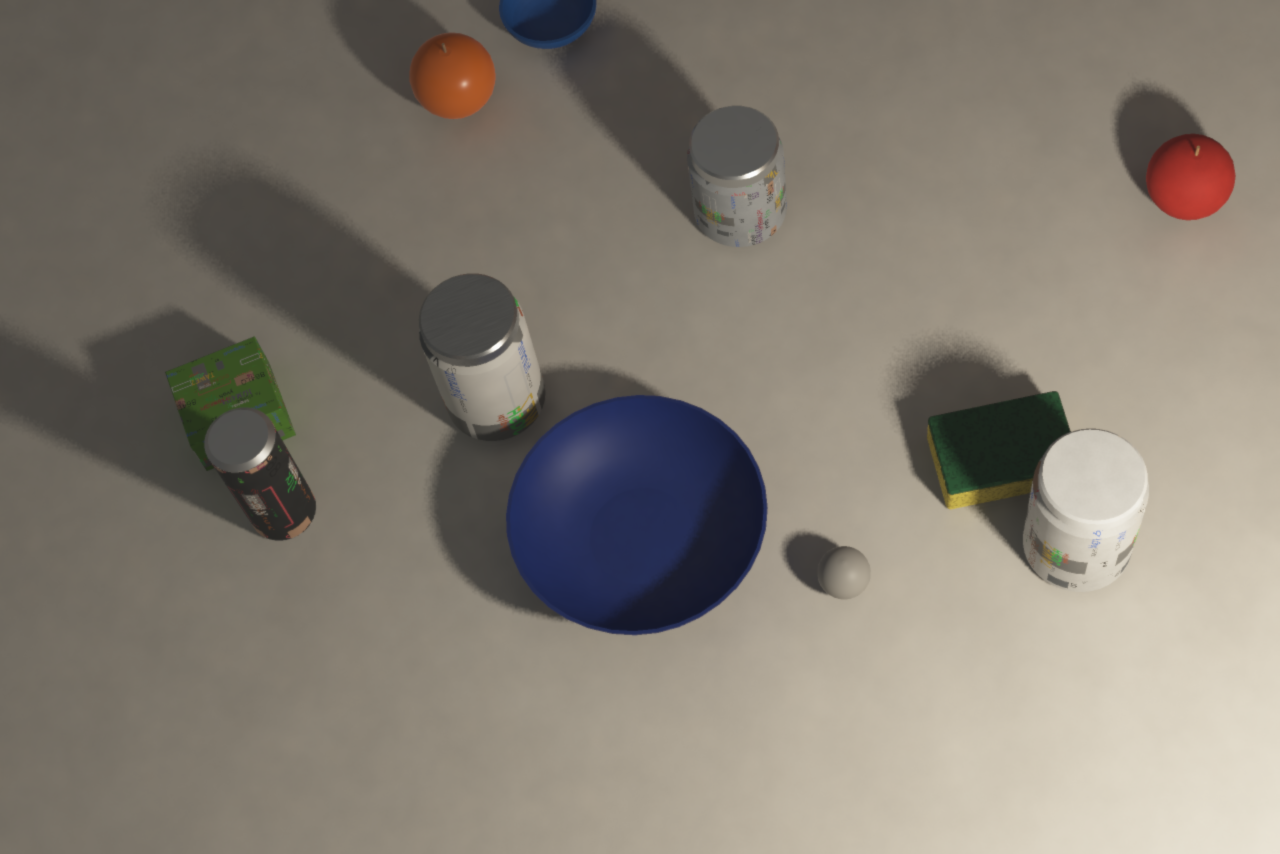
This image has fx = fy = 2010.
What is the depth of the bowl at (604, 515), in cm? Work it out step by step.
Real span ≈ 19.7 cm
Edge pixels: (506, 515), (766, 515)
Span in the image = 766 - 506 = 260 px
Depth = focal length × real span / span in the image = 2010 × 19.7 / 260 = 152.3 cm
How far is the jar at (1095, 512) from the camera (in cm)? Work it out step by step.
Real span ≈ 7.7 cm
Edge pixels: (1030, 496), (1140, 523)
Span in the image = √((1140 - 1030)² + (523 - 496)²) = 113 px
Depth = focal length × real span / span in the image = 2010 × 7.7 / 113 = 137.0 cm
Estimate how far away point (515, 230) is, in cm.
168.8
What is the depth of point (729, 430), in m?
1.529
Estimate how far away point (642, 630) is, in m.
1.463
